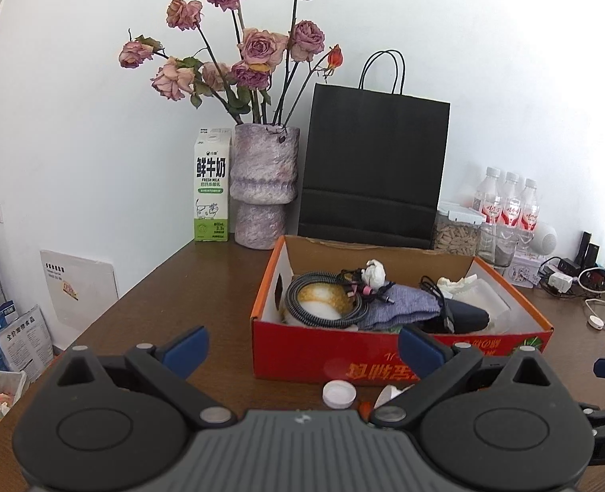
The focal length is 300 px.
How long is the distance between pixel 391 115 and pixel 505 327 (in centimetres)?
39.3

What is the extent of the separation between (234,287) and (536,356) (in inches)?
15.99

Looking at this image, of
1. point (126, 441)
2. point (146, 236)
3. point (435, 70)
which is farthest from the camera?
point (146, 236)

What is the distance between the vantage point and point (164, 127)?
632 mm

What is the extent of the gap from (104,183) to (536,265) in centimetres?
110.5

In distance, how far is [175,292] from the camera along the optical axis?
40.0 cm

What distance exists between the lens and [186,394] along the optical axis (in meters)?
0.064

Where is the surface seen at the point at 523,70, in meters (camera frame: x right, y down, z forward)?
(0.541, -0.437, 0.482)

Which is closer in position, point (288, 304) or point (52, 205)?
point (288, 304)

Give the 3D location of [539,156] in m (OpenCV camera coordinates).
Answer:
(0.594, -0.230, 0.546)

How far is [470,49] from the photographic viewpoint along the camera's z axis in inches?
19.38

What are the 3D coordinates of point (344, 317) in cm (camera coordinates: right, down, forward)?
(4.1, 6.9, 28.2)

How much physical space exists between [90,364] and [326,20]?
0.703m

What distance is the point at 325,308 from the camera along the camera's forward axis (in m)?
0.310

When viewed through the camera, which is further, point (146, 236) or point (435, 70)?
point (146, 236)

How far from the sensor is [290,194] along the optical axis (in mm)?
558

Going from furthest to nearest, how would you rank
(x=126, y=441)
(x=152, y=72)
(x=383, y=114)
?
(x=152, y=72) > (x=383, y=114) > (x=126, y=441)

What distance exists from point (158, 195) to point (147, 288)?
37.3 centimetres

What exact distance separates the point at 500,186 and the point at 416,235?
264 mm

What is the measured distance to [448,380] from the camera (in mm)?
70

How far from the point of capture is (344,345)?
9.47 inches

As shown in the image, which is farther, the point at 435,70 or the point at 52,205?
the point at 52,205

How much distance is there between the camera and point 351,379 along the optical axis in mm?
258
